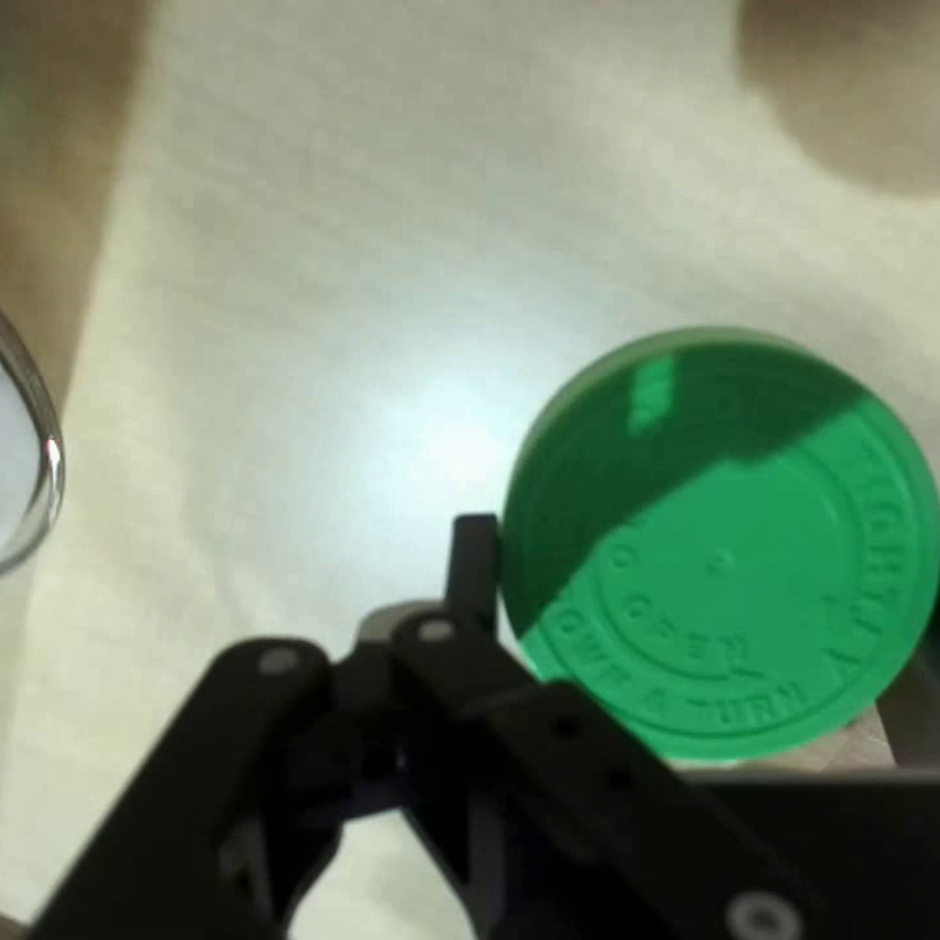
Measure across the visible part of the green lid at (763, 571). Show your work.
True size ~ 7.2 cm
Opposite edges: (536, 421), (904, 664)
Size in the image = sqrt((904 - 536)**2 + (664 - 421)**2) = 441 px
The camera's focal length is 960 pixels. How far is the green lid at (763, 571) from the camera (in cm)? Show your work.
Depth = focal length * true size / size in the image = 960 * 7.2 / 441 = 15.7 cm
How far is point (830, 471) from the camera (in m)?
0.149
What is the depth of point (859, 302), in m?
0.265
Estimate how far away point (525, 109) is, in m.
0.256
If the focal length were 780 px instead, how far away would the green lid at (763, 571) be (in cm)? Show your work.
Depth = focal length * true size / size in the image = 780 * 7.2 / 441 = 12.7 cm
